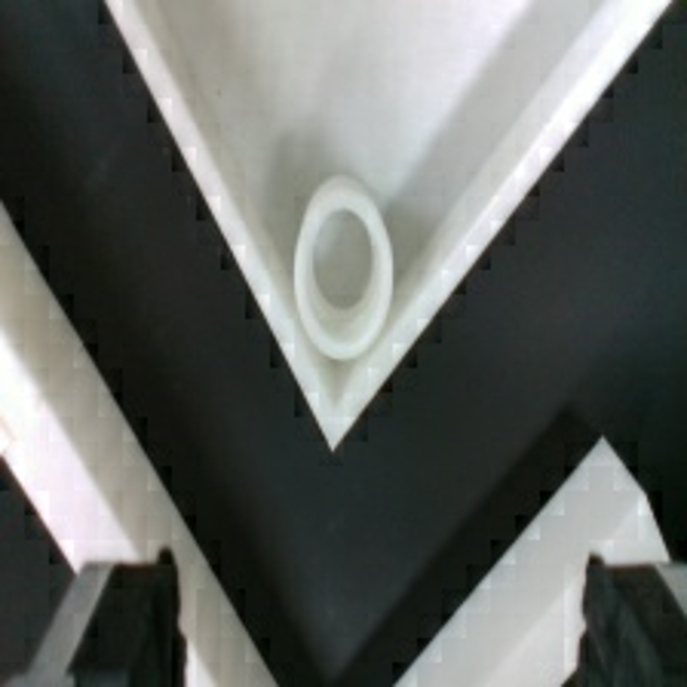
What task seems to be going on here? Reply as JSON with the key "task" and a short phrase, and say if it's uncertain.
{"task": "possibly handling or assembling white parts with a gripper, but the exact task is uncertain"}
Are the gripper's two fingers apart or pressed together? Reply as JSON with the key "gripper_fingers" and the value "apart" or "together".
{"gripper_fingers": "apart"}
How much is the distance from point (670, 111) to the spot at pixel (341, 259)? Use inches.
approximately 5.0 in
what is distance of point (93, 529) to the camera
Use inches.
approximately 6.6 in
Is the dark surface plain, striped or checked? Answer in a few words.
Plain, with no clear pattern
the depth at the spot at pixel (341, 259)? Use inches.
approximately 7.3 in
